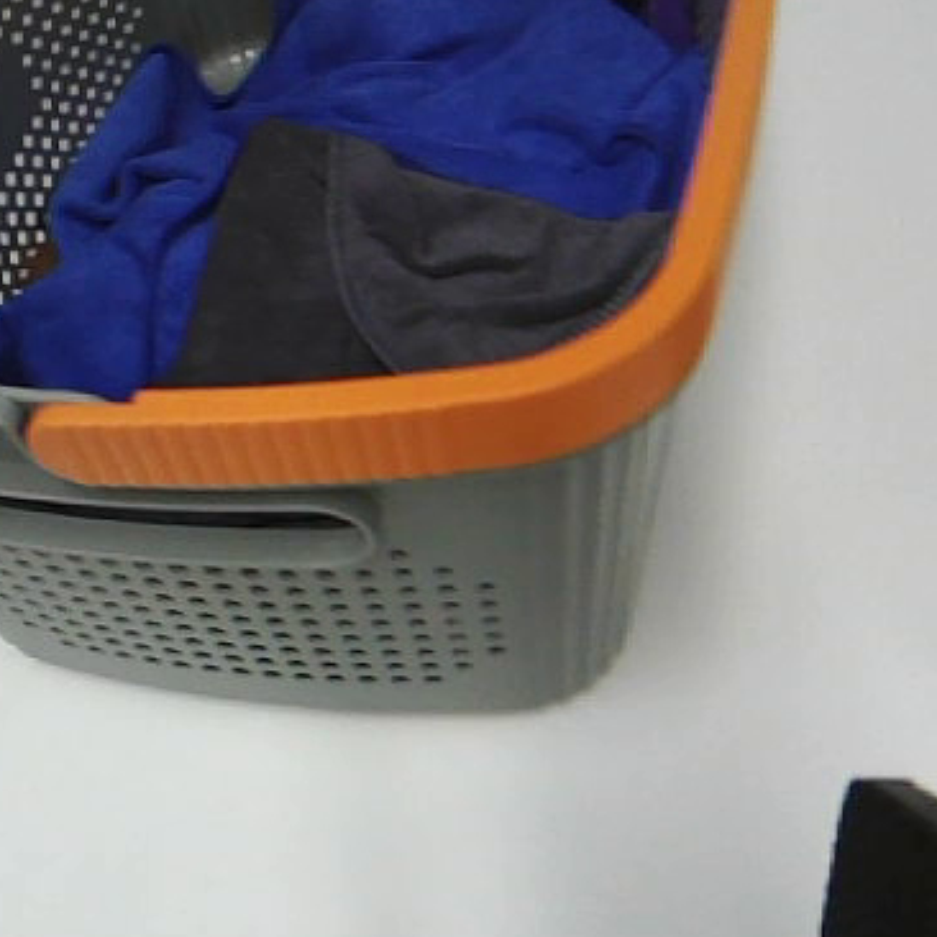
**Question:** Do we move right or left to line up with the blue cloth seen at (544, 96)? Use a full sentence.
**Answer:** The blue cloth seen at (544, 96) lies to the gripper's right.

**Question:** Estimate the distance from the fingertips to the grey basket seen at (464, 592). No need to be exact. Use a full sentence.
**Answer:** The distance from the fingertips to the grey basket seen at (464, 592) is 9 inches.

**Question:** Would you say the end effector should go up or down, in its camera view, to point directly at the blue cloth seen at (544, 96)? Use a full sentence.
**Answer:** In my own camera frame, to point at the blue cloth seen at (544, 96) I have to go up.

**Question:** Looking down the gripper's axis, how far ahead of the tips is the blue cloth seen at (544, 96)? No need to be exact. Use a full sentence.
**Answer:** In the gripper's forward direction, the gap from the tips to the blue cloth seen at (544, 96) measures 16 inches.

